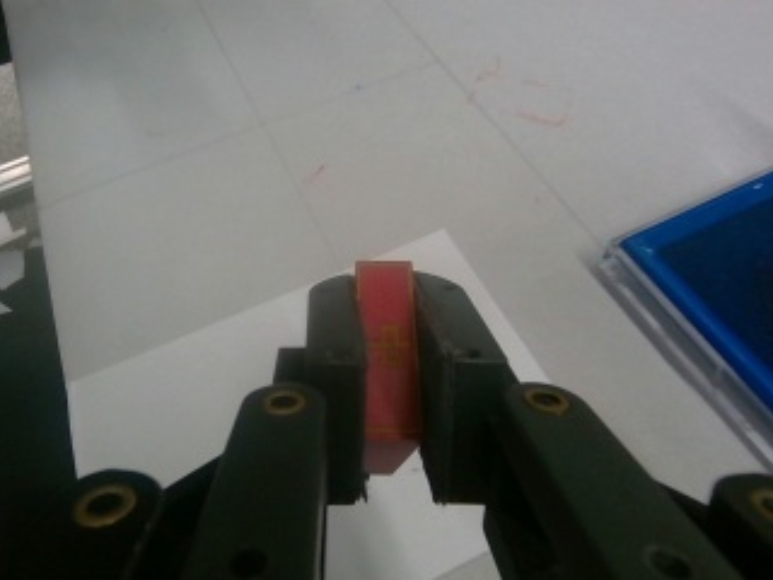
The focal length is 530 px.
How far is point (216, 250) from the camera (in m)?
0.21
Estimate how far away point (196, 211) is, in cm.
22.0
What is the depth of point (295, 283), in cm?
19.8
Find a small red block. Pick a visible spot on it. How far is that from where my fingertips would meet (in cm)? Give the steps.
Where the fingertips would meet: at (375, 329), depth ≈ 11.2 cm
Small red block: at (387, 351), depth ≈ 9.6 cm
Forward = object depth − fingertip depth = 9.6 − 11.2 = -1.6 cm
Right of the fingertips ≈ 0.1 cm
Down from the fingertips ≈ 0.3 cm
Distance = √(forward² + right² + down²) = √((-1.6)² + 0.1² + 0.3²) = 1.6 cm
